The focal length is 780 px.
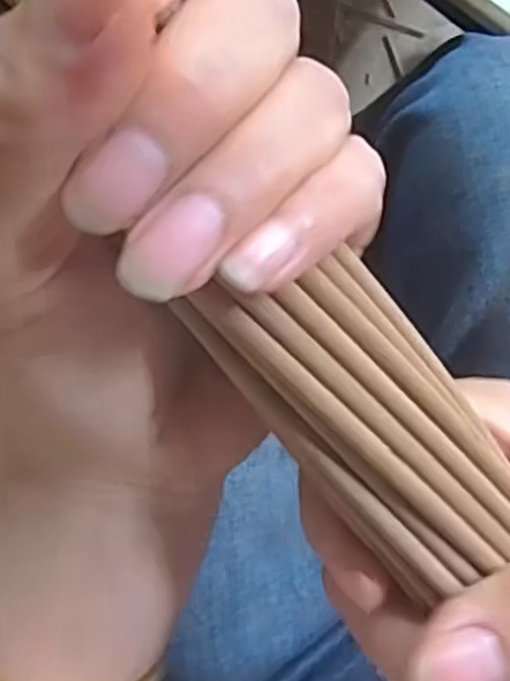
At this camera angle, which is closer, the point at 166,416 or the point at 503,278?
the point at 166,416

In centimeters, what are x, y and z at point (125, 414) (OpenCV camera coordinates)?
(-2.3, 1.3, 15.1)

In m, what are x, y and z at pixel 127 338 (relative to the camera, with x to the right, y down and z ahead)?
(-0.022, -0.001, 0.142)

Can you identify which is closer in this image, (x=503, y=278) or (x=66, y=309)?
(x=66, y=309)

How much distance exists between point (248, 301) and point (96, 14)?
5.3 cm

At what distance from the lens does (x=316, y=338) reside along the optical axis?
13.7 centimetres

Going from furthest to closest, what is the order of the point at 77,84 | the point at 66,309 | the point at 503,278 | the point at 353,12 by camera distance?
1. the point at 353,12
2. the point at 503,278
3. the point at 66,309
4. the point at 77,84

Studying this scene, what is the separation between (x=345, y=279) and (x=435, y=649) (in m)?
0.068

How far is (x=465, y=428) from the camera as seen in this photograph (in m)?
0.153

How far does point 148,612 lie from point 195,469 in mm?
42

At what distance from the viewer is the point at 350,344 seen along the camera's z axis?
14.0 centimetres

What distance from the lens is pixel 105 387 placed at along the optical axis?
14.6 centimetres

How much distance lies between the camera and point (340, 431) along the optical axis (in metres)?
0.141

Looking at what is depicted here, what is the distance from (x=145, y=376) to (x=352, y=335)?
39 mm

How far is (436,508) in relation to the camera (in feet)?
0.488

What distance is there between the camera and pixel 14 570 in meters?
0.176

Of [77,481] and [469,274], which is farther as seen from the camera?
[469,274]

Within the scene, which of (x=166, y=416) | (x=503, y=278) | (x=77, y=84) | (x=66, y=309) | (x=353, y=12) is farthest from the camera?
(x=353, y=12)

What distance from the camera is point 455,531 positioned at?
0.494 ft

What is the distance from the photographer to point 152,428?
0.157 m

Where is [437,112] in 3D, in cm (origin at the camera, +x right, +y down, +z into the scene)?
(7.7, -9.6, 31.4)

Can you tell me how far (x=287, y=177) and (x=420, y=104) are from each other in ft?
0.742

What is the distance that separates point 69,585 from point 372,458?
0.247ft
